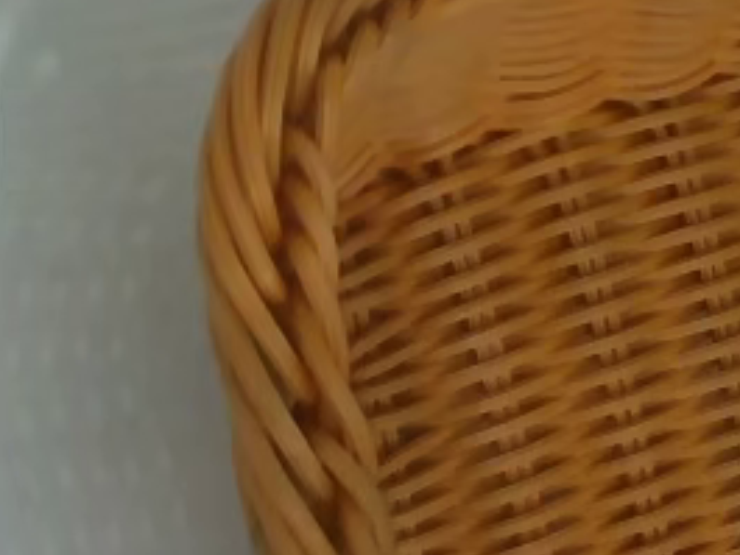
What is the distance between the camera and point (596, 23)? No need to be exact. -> 26 cm
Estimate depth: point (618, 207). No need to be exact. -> 30 cm
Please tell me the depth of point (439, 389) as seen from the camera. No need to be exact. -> 29 cm
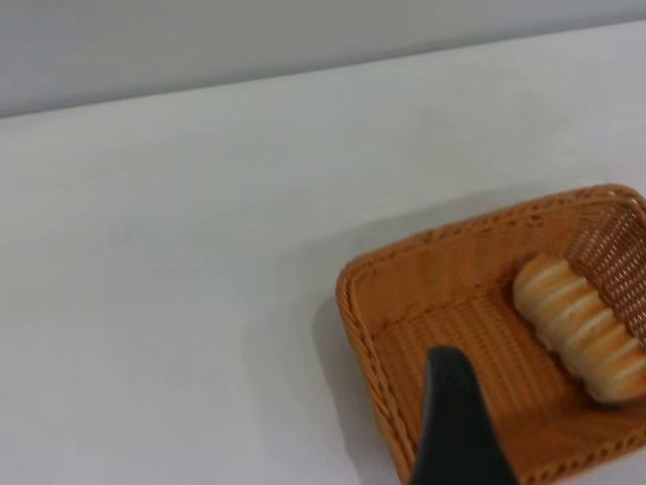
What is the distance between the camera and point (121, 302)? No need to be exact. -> 53 cm
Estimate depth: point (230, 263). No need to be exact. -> 57 cm
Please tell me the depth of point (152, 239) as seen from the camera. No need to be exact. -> 57 cm
